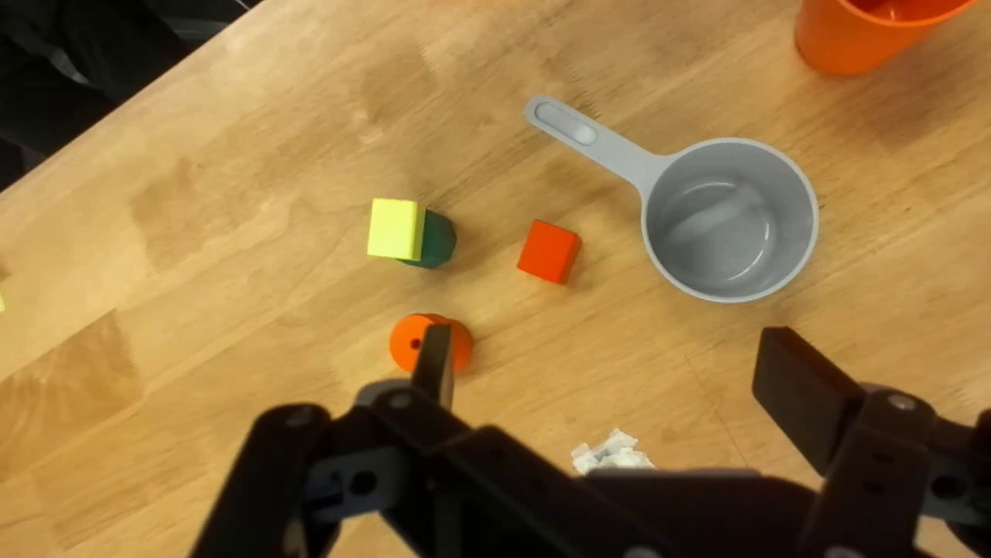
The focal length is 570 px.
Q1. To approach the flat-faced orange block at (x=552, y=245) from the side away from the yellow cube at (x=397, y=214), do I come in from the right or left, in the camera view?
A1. Right

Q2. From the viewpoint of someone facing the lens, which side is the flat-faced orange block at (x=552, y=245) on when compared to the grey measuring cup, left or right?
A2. Right

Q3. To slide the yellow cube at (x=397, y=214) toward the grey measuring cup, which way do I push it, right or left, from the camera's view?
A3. Right

